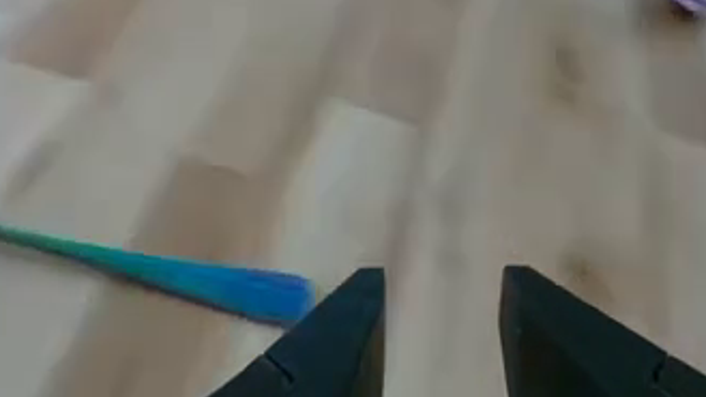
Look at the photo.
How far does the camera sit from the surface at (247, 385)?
Estimated at 6.8 cm.
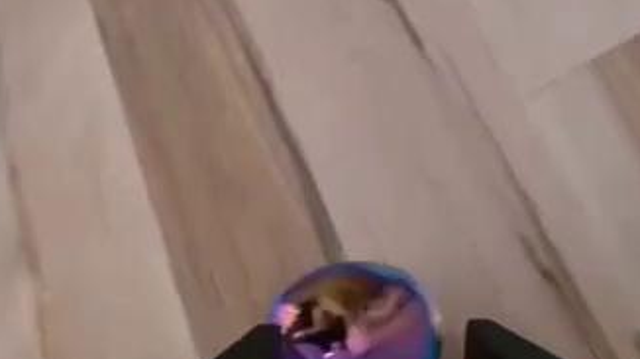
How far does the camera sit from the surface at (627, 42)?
Estimated at 10.8 cm.
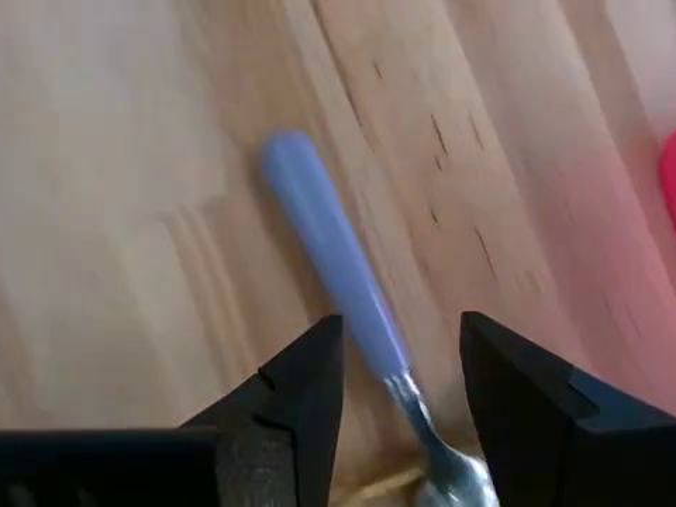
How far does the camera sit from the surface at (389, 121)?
Estimated at 15.8 cm.
